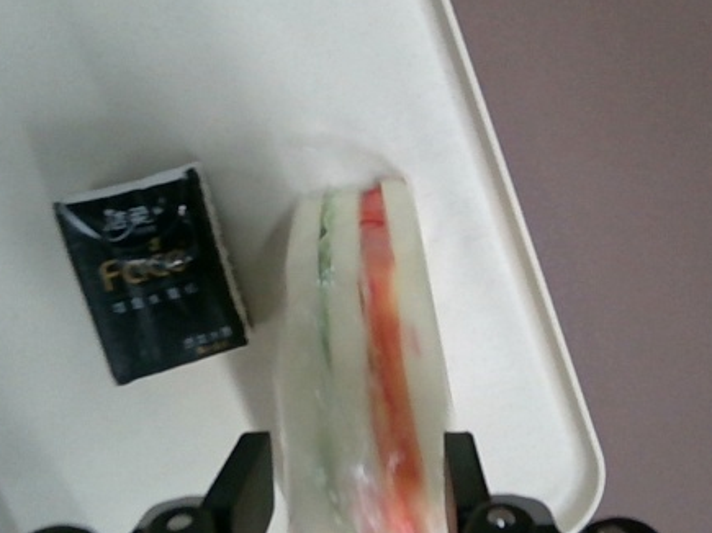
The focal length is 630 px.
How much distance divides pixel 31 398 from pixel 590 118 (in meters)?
0.27

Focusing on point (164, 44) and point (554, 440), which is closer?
point (164, 44)

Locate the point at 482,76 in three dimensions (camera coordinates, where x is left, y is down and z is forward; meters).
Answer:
(-0.055, -0.083, 0.269)

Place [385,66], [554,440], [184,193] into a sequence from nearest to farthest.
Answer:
[184,193] < [385,66] < [554,440]

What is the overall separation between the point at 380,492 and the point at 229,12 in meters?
0.19

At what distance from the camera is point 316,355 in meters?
0.22

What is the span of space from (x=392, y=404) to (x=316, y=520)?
0.04m

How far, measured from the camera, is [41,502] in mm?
279

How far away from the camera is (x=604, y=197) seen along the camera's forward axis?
0.28 m

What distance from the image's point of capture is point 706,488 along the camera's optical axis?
306 millimetres

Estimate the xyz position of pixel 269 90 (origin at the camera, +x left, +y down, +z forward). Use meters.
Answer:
(0.036, -0.073, 0.262)

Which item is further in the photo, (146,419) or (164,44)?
(146,419)

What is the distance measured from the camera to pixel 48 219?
0.26 meters

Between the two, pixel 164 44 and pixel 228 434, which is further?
pixel 228 434

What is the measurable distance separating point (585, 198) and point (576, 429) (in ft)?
0.35

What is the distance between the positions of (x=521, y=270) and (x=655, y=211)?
7.0 centimetres

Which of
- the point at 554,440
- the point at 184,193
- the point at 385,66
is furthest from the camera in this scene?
the point at 554,440

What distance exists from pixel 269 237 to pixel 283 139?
0.04 metres

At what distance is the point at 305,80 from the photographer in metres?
0.26

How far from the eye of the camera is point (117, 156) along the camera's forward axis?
10.28 inches

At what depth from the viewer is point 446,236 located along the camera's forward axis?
276mm

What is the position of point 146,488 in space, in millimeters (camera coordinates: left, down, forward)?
(90, 95, 281)

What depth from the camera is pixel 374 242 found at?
0.25 m
